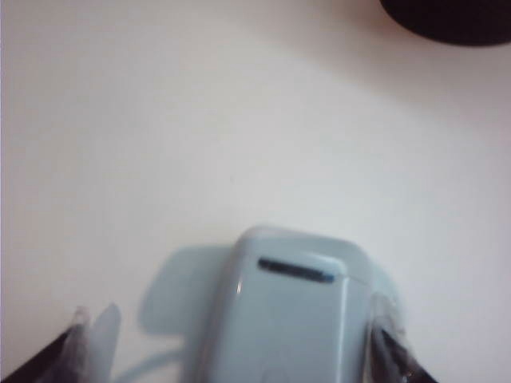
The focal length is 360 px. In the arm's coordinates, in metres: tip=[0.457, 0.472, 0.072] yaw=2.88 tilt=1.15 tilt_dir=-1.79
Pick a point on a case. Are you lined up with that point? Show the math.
Case: pixel (287, 319)
Spot straight below the gripper: (226, 331)
Offset right in the picture ≈ 0.017 m
Offset up in the picture ≈ 0.002 m
Picture right, in the arm's axes = (cos(yaw), sin(yaw)) = (cos(2.88), sin(2.88)) = (-0.966, 0.259)
Picture up, in the arm's axes = (-sin(yaw), cos(yaw)) = (-0.259, -0.966)
Move = offset right × picture right + offset up × picture up = 0.017 × (-0.966, 0.259) + 0.002 × (-0.259, -0.966) = (-0.017, 0.002) m
Goal = tip + move = (0.457, 0.472) + (-0.017, 0.002) = (0.440, 0.474) m
Length of the move = √((-0.017)² + 0.002²) = 0.017 m
Lined up (within 0.02 m)? 0.017 < 0.02, so yes
